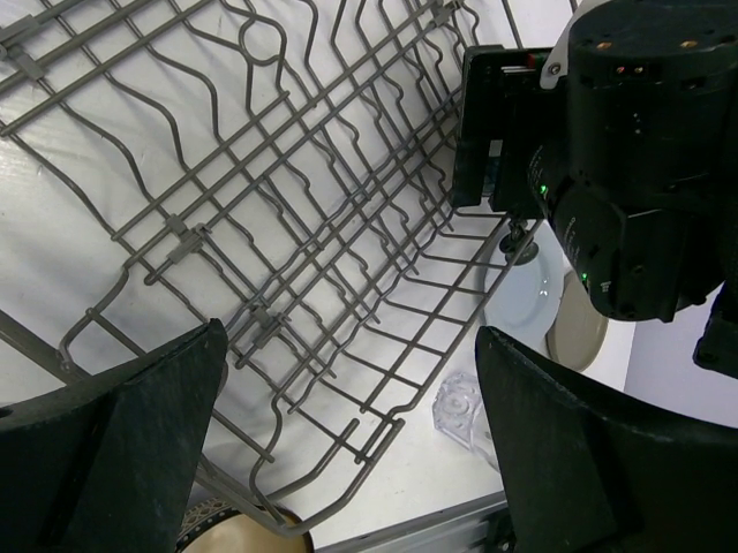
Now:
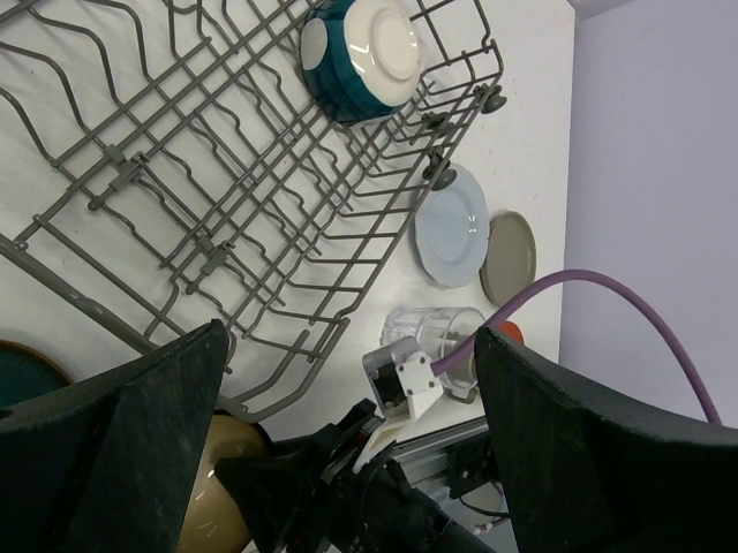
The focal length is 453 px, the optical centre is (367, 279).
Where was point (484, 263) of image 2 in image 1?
[553, 326]
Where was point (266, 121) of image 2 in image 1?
[339, 180]
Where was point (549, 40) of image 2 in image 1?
hidden
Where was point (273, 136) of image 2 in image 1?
[344, 196]
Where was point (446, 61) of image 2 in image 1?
hidden
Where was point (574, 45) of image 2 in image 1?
hidden
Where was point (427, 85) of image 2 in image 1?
hidden
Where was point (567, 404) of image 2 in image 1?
on the gripper
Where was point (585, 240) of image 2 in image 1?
hidden
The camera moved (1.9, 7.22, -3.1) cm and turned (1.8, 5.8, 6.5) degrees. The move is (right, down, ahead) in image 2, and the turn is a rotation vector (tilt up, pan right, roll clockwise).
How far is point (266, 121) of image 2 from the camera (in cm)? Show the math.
Match in image 1: (339, 180)
Lens distortion: small
Without the rotation = (339, 180) rotated by (-1.8, -5.8, -6.5) degrees = (283, 200)
Shift in y = 200 - 121 = 79 px
Pixels from centre = 200 - 279 = -79 px
Depth = (focal length · move down - pixels from centre · move ahead) / shift = (453 · 7.22 - (-79) · (-3.1)) / 79 = (3270.66 - 244.9) / 79 = 3025.76 / 79 = 38.3 cm
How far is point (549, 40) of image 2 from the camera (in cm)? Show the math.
Match in image 1: hidden, so can't triangulate
Estimated depth ≈ 74.1 cm
